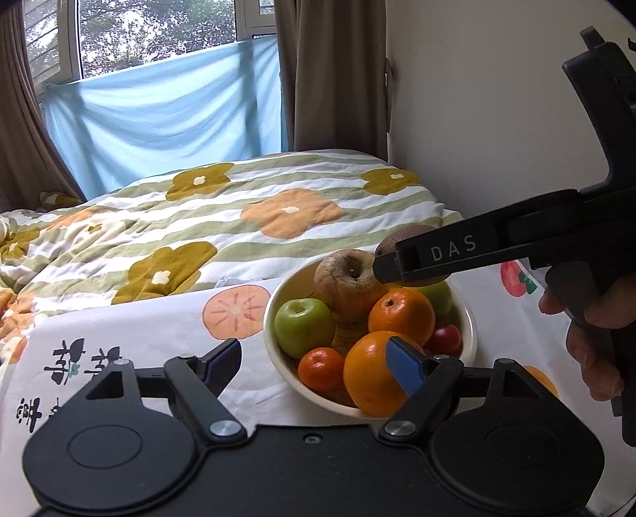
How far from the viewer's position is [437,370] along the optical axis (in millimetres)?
93

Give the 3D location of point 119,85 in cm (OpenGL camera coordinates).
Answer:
(-97.0, 95.4, -101.6)

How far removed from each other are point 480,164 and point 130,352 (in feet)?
3.47

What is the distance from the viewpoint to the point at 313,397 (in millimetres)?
207

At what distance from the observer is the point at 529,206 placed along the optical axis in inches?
3.17

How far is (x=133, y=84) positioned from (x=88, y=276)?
3.428 ft

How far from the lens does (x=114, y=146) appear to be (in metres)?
1.20

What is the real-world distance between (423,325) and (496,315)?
0.15 m

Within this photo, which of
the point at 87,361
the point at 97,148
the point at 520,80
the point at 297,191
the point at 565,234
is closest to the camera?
the point at 565,234

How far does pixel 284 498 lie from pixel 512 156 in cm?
97.4

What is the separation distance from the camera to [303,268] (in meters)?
0.32

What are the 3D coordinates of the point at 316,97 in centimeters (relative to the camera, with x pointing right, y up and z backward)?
(1.5, 84.2, -122.2)

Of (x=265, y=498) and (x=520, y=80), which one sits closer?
(x=265, y=498)

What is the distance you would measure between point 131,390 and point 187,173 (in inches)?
48.71

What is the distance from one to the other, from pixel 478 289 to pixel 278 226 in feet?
1.89

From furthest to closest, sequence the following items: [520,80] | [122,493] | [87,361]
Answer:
[520,80] → [87,361] → [122,493]

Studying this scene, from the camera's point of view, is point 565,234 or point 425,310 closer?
point 565,234

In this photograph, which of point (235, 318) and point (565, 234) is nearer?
point (565, 234)

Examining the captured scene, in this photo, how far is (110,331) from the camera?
29.8 centimetres

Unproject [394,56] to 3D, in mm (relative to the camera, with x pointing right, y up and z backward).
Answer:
(379, 1025, -1067)

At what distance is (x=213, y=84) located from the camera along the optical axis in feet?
3.93

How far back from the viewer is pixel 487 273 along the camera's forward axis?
0.35 m

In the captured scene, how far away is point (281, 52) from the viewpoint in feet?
3.58
